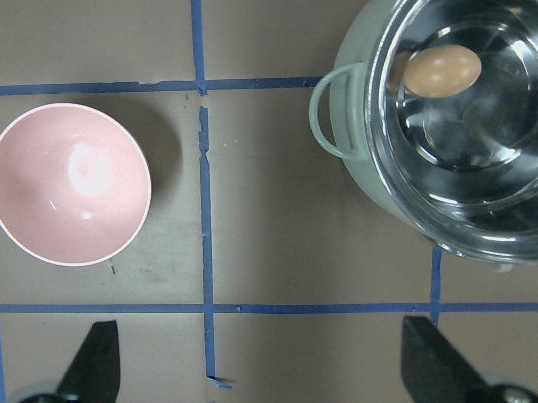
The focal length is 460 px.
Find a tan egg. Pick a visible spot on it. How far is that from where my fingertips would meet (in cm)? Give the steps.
Where the fingertips would meet: at (256, 331), depth ≈ 16.0 cm
Tan egg: at (441, 72), depth ≈ 37.5 cm
Forward = object depth − fingertip depth = 37.5 − 16.0 = 21.5 cm
Right of the fingertips ≈ 16.6 cm
Down from the fingertips ≈ -13.2 cm
Straight-line distance = √(forward² + right² + down²) = √(21.5² + 16.6² + (-13.2)²) = 30.2 cm
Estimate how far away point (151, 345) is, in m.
0.51
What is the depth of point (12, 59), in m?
0.47
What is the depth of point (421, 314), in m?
0.49
